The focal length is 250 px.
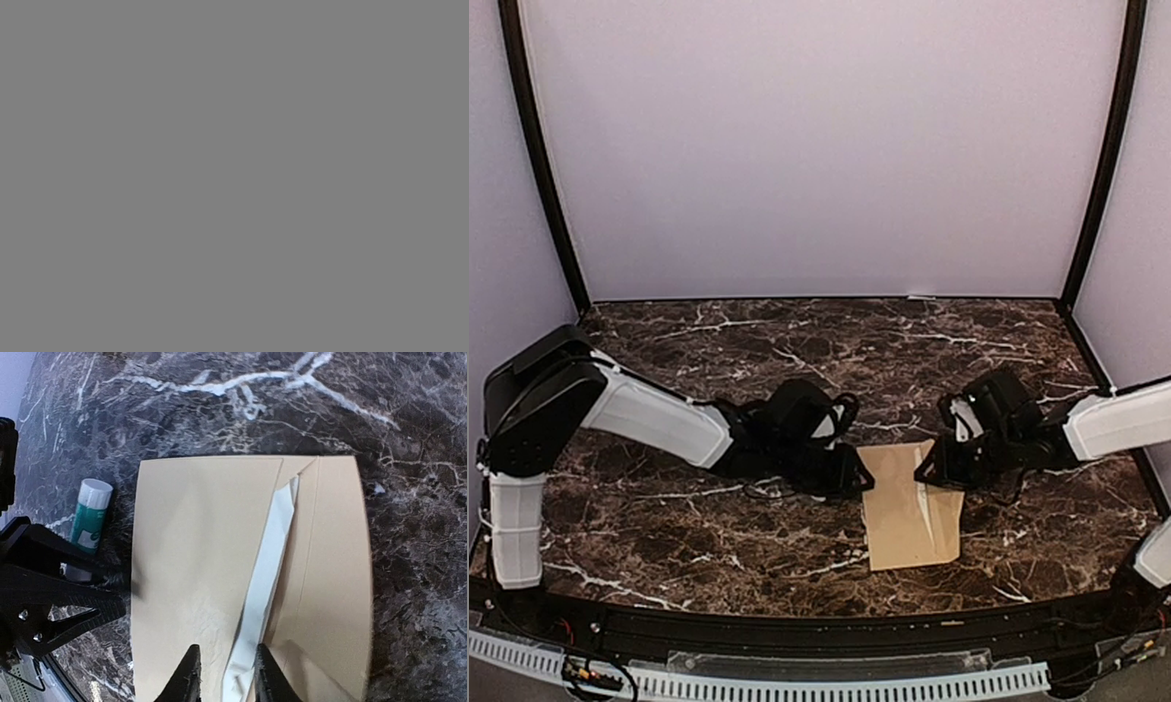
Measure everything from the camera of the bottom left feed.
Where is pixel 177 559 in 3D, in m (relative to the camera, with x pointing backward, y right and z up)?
(-0.132, -0.026, -0.017)

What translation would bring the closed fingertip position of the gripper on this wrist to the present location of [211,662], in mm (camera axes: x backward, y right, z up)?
(-25, -9, -19)

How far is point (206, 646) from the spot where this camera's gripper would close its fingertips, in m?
0.031

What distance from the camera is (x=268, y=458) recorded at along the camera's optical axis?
0.346 feet

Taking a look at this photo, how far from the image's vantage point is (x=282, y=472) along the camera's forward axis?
0.102 m

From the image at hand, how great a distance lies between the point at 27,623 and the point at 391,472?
0.204 meters

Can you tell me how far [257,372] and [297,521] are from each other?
0.076 metres

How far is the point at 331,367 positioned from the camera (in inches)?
3.45

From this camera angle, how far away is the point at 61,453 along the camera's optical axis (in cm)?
22.9

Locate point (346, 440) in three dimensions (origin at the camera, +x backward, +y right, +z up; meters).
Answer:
(-0.088, 0.047, 0.035)

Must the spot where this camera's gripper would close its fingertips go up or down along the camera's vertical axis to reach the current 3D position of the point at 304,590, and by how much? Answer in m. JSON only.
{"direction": "up", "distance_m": 0.027}

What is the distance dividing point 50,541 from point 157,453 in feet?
0.299

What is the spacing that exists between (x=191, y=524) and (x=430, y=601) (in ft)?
0.378

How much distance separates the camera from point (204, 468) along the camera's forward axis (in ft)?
0.405

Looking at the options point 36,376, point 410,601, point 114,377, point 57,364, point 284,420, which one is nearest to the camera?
point 410,601

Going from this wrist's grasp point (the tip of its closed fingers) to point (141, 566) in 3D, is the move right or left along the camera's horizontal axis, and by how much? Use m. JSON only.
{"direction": "left", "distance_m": 0.054}

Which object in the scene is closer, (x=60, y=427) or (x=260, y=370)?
(x=260, y=370)

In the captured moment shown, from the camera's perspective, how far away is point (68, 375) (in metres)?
0.239

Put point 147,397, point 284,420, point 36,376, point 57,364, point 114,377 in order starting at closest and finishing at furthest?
point 284,420 → point 147,397 → point 114,377 → point 57,364 → point 36,376

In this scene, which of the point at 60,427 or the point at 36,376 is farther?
the point at 36,376

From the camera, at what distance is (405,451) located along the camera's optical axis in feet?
0.247

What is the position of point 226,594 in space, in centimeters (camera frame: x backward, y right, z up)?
(-11.5, 0.0, -3.2)

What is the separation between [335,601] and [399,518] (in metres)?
0.041

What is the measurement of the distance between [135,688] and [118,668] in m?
0.024

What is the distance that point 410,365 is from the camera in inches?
2.73

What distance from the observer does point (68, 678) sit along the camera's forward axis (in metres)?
0.261

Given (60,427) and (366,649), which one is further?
(60,427)
